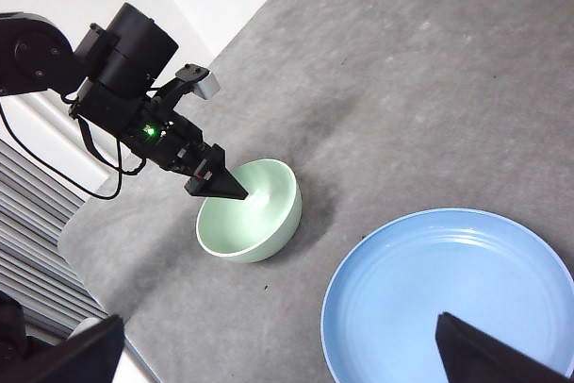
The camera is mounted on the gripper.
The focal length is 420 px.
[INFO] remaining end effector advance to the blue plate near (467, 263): 227 millimeters
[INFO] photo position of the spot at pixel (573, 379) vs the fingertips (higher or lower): lower
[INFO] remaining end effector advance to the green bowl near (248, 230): 391 millimeters
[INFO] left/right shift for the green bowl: 40 millimeters to the left
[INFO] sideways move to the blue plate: 162 millimeters to the right
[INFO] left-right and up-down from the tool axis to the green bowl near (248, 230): 40 millimeters to the left, then 127 millimeters down
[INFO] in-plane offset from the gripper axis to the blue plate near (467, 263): 162 millimeters to the right, then 92 millimeters down
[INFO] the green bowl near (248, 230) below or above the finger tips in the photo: above
